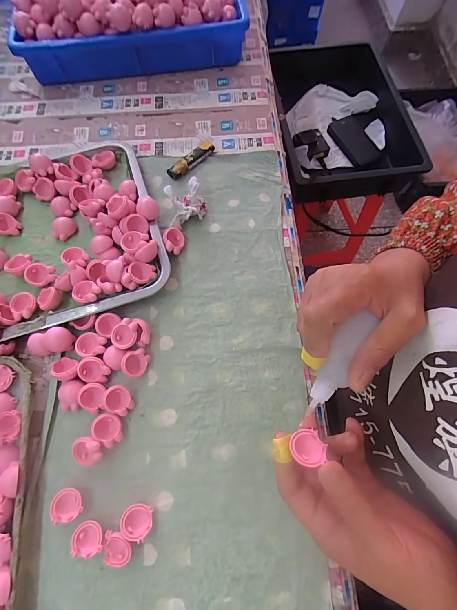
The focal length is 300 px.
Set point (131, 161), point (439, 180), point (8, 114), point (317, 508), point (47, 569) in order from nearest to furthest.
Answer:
point (317, 508) < point (47, 569) < point (131, 161) < point (8, 114) < point (439, 180)

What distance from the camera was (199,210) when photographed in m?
0.419

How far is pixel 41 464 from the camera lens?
0.994 ft

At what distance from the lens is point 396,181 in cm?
70.4

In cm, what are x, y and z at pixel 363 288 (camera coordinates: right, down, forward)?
(9.6, -1.1, 21.5)

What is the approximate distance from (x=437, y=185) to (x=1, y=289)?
4.589ft

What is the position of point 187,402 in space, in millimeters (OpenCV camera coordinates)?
(-47, 111, 330)

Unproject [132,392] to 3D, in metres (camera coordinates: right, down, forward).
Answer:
(-0.108, 0.101, 0.333)

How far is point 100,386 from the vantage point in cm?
32.2

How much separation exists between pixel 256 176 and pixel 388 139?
0.557 metres

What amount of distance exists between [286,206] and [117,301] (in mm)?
268

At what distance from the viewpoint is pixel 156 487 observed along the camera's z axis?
0.982 feet

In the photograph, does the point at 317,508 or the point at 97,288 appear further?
the point at 97,288

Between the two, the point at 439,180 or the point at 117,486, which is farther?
the point at 439,180

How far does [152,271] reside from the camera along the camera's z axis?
371mm

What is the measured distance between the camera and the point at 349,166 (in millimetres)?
787

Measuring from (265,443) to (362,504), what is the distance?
0.118 metres

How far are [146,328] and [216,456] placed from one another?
16.0 cm

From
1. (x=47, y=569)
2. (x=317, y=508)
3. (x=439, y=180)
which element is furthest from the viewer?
(x=439, y=180)

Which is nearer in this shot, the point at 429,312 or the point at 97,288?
the point at 429,312

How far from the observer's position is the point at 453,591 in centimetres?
18.7

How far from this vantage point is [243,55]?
1.802 ft

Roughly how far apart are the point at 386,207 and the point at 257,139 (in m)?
1.062
